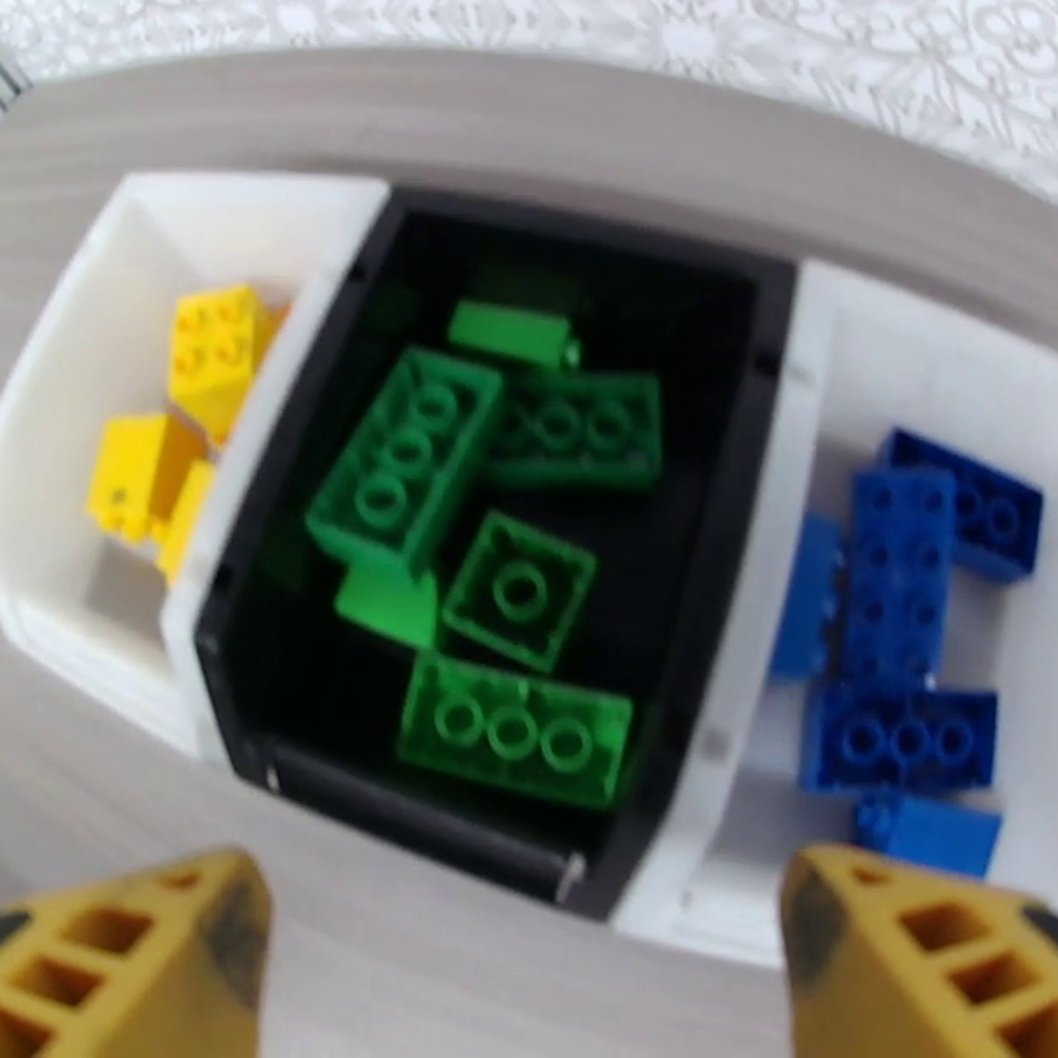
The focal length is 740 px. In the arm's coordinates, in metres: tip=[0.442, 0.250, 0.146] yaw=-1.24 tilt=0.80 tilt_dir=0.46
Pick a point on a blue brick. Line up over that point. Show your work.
Blue brick: pixel (999, 508)
Where the gripper would land: (592, 832)
Gap right in the picture: about 0.139 m
Gap up in the picture: about 0.089 m
Picture right, in the arm's axes = (cos(yaw), sin(yaw)) = (cos(-1.24), sin(-1.24)) = (0.325, -0.946)
Picture up, in the arm's axes = (-sin(yaw), cos(yaw)) = (0.946, 0.325)
Move = gap right * picture right + gap up * picture up = 0.139 * (0.325, -0.946) + 0.089 * (0.946, 0.325) = (0.129, -0.103) m
New position = tip + move = (0.442, 0.250) + (0.129, -0.103) = (0.571, 0.147) m
Distance to move = sqrt(0.129^2 + (-0.103)^2) = 0.165 m
Lined up before the move (within 0.02 m)? 0.165 >= 0.02, so no
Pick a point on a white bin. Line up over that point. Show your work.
White bin: pixel (230, 211)
Where the gripper would land: (592, 832)
Gap right in the picture: about -0.114 m
Gap up in the picture: about 0.191 m
Picture right, in the arm's axes = (cos(yaw), sin(yaw)) = (cos(-1.24), sin(-1.24)) = (0.325, -0.946)
Picture up, in the arm's axes = (-sin(yaw), cos(yaw)) = (0.946, 0.325)
Move = gap right * picture right + gap up * picture up = -0.114 * (0.325, -0.946) + 0.191 * (0.946, 0.325) = (0.144, 0.170) m
New position = tip + move = (0.442, 0.250) + (0.144, 0.170) = (0.586, 0.420) m
Distance to move = sqrt(0.144^2 + 0.170^2) = 0.223 m
Lined up before the move (within 0.02 m)? 0.223 >= 0.02, so no
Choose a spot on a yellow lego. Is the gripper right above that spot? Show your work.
Yellow lego: pixel (148, 453)
Where the gripper would land: (592, 832)
Gap right in the picture: about -0.154 m
Gap up in the picture: about 0.119 m
Picture right, in the arm's axes = (cos(yaw), sin(yaw)) = (cos(-1.24), sin(-1.24)) = (0.325, -0.946)
Picture up, in the arm's axes = (-sin(yaw), cos(yaw)) = (0.946, 0.325)
Move = gap right * picture right + gap up * picture up = -0.154 * (0.325, -0.946) + 0.119 * (0.946, 0.325) = (0.063, 0.184) m
New position = tip + move = (0.442, 0.250) + (0.063, 0.184) = (0.505, 0.434) m
Distance to move = sqrt(0.063^2 + 0.184^2) = 0.194 m
Lined up (within 0.02 m)? 0.194 >= 0.02, so no
